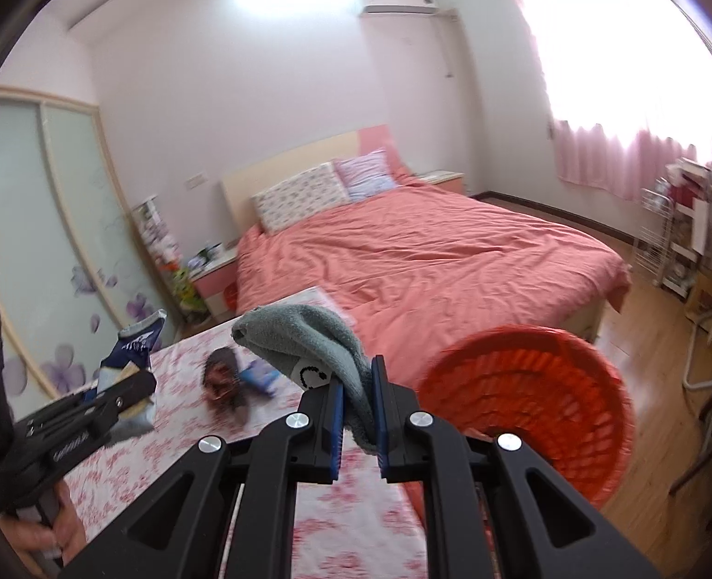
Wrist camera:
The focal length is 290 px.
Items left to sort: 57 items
what is distance of the grey sock-like cloth at <315, 345> to the camera
Use inches. Approx. 4.4 inches
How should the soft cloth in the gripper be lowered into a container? Hold it firmly, lower it, then release.
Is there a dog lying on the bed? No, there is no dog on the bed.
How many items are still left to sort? 57 items
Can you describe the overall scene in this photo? This is a bright bedroom with pale walls, a wood-look floor and a large bed. In the foreground, a black gripper holds up a piece of fabric over a surface with a floral pattern. Another gripper is visible at the left edge, and sunlight comes in through a curtained window.
